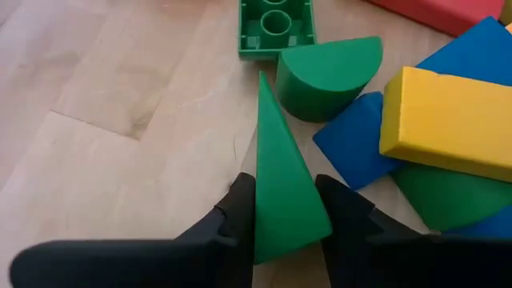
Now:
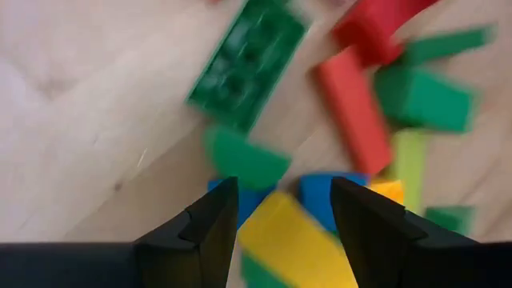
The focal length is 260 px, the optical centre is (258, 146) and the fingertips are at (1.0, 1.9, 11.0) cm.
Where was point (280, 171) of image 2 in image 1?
[378, 48]
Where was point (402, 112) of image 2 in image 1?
out of view
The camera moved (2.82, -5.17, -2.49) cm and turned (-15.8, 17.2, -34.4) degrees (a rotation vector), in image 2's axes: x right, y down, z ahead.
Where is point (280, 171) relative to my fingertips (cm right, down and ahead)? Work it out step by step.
Same point in image 1: (378, 48)
Lens distortion: small
Without the rotation = (378, 48) rotated by (15.8, -17.2, 34.4) degrees = (357, 44)
Disparity in y = 44 − 171 = -127 px
Pixels from centre = 44 − 146 = -102 px
Depth = (focal length × move down − pixels from centre × move ahead) / disparity = (260 × (-5.17) − (-102) × (-2.49)) / (-127) = (-1344.2 − 253.98) / (-127) = -1598.18 / (-127) = 12.6 cm
Right of the camera = (x − centre x) × depth / focal length = (280 − 258) × 12.6 / 260 = 1.1 cm
Down from the camera = (y − centre y) × depth / focal length = (171 − 146) × 12.6 / 260 = 1.2 cm
Offset = (right, down, depth) − fingertips = (1.1, 1.2, 12.6) − (1.0, 1.9, 11.0) = (0.1, -0.7, 1.6) cm
Between the fingers? no
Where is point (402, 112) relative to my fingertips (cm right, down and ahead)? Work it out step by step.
Same point in image 1: out of view, so can't triangulate
Depth ≈ 14.6 cm
Right of the camera = (x − centre x) × depth / focal length = (402 − 258) × 14.6 / 260 = 8.1 cm
Down from the camera = (y − centre y) × depth / focal length = (112 − 146) × 14.6 / 260 = -1.9 cm
Offset = (right, down, depth) − fingertips = (8.1, -1.9, 14.6) − (1.0, 1.9, 11.0) = (7.1, -3.8, 3.6) cm
Between the fingers? no
